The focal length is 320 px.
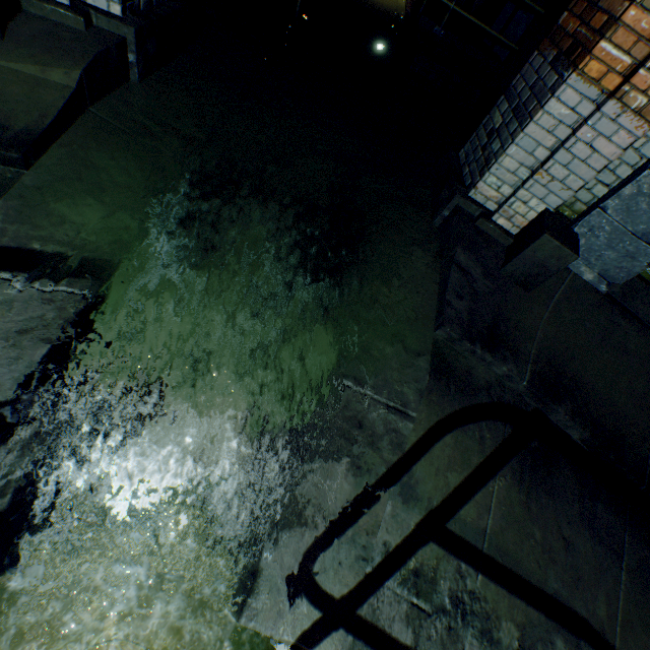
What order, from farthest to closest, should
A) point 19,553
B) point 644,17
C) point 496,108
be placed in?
point 496,108
point 644,17
point 19,553

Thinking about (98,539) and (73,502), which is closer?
(73,502)

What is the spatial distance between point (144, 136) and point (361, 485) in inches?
117

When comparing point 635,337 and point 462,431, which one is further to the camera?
point 635,337

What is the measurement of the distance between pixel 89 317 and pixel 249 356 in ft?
2.92

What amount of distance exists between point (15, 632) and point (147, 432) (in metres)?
11.1

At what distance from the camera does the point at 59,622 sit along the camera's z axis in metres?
8.28

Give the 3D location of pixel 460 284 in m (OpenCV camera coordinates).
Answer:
(1.15, -0.34, 2.75)

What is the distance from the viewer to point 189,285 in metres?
2.19

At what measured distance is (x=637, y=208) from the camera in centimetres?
251

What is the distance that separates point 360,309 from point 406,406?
799 mm

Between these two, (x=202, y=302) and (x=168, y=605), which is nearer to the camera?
(x=202, y=302)

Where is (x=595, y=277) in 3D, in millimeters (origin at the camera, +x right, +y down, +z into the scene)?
(2446, -427, 2938)

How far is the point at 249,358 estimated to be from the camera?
6.97 ft

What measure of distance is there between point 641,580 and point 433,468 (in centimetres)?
158

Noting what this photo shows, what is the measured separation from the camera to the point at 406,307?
265 cm

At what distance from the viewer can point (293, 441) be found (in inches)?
80.8

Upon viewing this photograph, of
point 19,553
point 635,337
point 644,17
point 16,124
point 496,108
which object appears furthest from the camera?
point 496,108

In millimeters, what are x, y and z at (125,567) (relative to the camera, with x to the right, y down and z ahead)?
(-5555, 6743, 9047)

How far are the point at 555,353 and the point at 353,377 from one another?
6.10ft

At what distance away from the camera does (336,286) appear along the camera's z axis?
2.70 metres

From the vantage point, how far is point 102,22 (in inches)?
96.6

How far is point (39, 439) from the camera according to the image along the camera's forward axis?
140 cm
